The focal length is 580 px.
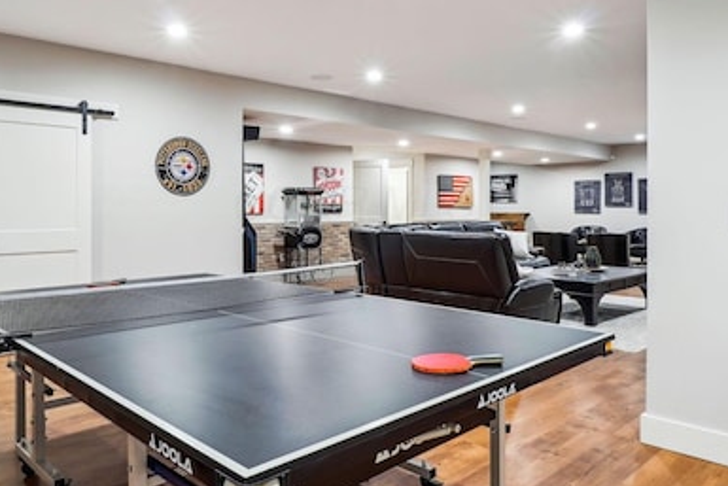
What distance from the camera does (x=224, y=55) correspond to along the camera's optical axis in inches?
194

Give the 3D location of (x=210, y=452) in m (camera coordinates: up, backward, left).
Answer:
(-0.36, -1.03, 0.26)

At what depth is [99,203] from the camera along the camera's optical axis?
4.87 m

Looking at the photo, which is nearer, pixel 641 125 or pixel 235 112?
pixel 235 112

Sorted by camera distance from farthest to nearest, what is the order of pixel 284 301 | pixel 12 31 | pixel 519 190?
pixel 519 190 > pixel 12 31 > pixel 284 301

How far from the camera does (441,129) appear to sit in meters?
8.28

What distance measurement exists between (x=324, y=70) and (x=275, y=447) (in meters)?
4.95

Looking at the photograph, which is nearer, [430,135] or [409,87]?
[409,87]

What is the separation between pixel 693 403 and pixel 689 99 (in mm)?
1414

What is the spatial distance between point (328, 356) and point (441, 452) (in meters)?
1.42

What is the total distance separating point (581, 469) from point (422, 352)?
1.39 meters

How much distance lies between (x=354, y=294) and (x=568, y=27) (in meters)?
2.79

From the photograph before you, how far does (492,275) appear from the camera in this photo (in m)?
4.50

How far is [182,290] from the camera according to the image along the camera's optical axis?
3.00 meters

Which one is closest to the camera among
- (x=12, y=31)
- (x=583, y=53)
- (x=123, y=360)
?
(x=123, y=360)

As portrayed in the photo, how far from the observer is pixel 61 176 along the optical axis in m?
4.61

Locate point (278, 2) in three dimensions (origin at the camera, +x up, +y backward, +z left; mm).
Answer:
(1552, -3650, 550)

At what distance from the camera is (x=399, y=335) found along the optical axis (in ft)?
6.33

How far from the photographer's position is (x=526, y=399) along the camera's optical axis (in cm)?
360

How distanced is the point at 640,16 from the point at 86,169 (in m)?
4.37

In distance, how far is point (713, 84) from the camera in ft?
8.64

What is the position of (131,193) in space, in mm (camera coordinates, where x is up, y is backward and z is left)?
(438, -5042, 2034)

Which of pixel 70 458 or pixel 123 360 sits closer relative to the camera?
pixel 123 360
